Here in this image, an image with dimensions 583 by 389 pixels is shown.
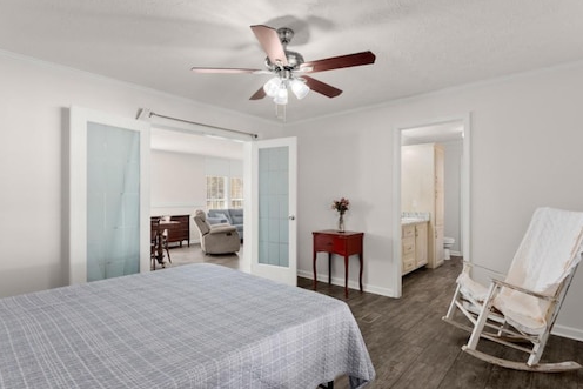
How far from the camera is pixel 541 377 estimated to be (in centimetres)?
214

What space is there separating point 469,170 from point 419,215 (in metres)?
2.41

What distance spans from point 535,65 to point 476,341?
242 cm

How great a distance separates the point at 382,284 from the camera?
3987 mm

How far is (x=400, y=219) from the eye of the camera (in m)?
3.84

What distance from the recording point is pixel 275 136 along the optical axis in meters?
5.01

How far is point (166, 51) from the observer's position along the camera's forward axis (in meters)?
2.50

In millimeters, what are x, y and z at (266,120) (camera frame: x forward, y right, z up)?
(4801, -391, 1157)

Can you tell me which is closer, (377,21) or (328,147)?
(377,21)

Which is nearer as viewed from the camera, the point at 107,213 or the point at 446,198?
the point at 107,213

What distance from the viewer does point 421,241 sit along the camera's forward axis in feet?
16.8

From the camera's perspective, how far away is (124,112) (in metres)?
3.28

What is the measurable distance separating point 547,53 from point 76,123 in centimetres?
405

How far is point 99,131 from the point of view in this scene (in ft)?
9.70

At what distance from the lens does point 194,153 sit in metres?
8.40

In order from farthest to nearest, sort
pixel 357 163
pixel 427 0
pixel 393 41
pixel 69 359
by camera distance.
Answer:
1. pixel 357 163
2. pixel 393 41
3. pixel 427 0
4. pixel 69 359

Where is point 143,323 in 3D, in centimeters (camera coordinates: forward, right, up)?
(153, -72, -63)

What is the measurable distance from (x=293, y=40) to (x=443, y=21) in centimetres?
103

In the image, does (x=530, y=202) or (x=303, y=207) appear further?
(x=303, y=207)

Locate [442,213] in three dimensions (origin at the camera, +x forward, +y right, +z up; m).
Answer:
(5.73, 2.82, -0.35)

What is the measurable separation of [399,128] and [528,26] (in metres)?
1.75

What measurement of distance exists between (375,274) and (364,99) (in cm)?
224

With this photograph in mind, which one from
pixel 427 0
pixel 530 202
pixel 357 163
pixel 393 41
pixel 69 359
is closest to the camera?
pixel 69 359
